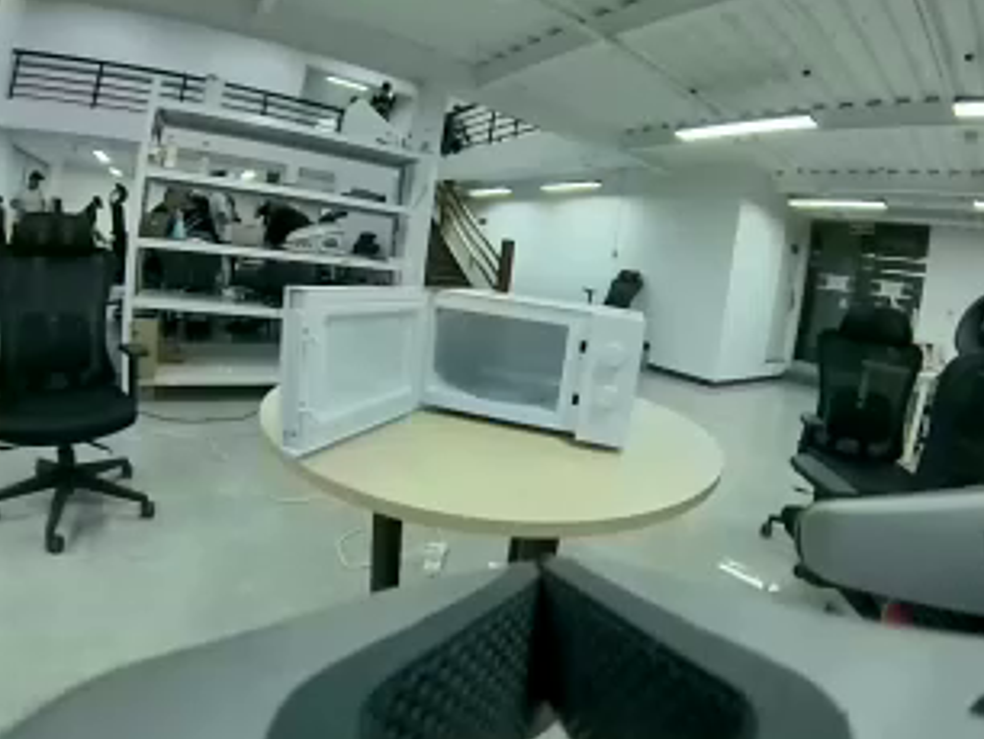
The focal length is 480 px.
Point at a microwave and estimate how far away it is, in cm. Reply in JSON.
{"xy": [364, 351], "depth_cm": 79.6}
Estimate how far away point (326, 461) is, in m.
0.681
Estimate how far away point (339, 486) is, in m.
0.622
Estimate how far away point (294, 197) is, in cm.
307.9
